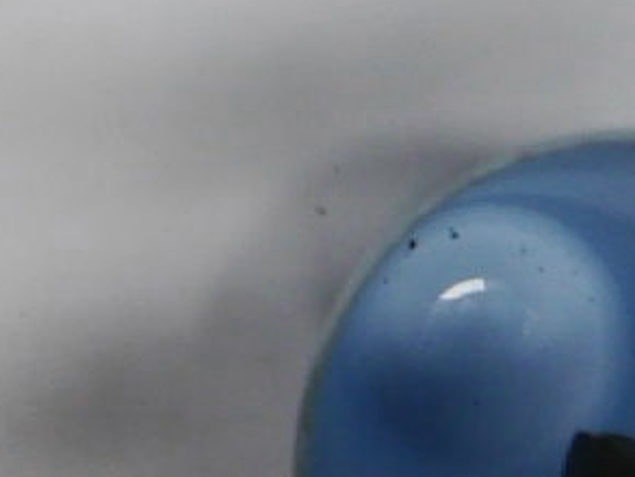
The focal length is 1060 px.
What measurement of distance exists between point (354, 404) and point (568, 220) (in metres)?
0.051

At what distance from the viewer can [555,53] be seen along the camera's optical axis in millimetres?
202

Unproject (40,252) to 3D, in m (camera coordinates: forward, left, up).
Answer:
(0.199, 0.052, -0.003)

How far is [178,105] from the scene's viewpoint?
0.199 m

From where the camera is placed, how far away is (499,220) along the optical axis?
20.0 centimetres

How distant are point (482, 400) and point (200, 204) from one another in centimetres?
6.5

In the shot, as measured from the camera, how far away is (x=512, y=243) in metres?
0.202

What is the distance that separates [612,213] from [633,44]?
0.144 ft

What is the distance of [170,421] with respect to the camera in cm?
20.2

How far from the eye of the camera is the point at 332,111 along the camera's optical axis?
0.200 meters

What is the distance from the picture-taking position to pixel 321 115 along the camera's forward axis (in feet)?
0.657

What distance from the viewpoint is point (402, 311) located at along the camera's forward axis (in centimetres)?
20.0

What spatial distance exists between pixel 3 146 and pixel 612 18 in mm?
117

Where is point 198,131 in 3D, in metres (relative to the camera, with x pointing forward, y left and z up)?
(0.199, 0.022, 0.020)

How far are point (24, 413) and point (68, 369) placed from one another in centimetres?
1.2

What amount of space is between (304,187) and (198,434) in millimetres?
51

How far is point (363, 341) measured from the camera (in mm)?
199

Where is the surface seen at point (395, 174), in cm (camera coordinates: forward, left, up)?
(20.1, -1.5, 1.2)
